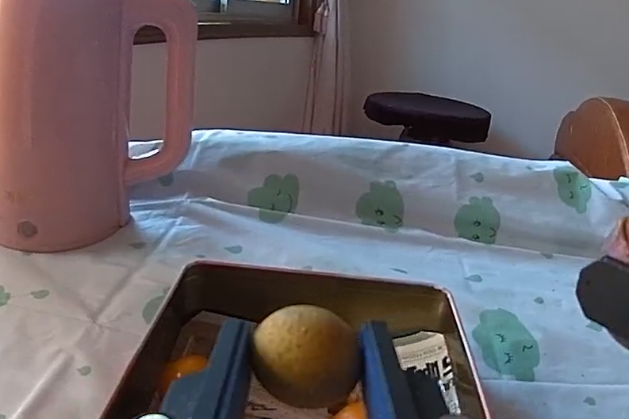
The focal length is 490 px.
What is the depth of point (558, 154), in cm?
201.7
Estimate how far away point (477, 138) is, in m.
2.071
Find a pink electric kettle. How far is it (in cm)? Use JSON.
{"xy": [55, 55], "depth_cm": 30.6}
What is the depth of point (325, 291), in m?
0.271
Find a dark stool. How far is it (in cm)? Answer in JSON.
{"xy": [430, 119], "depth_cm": 202.1}
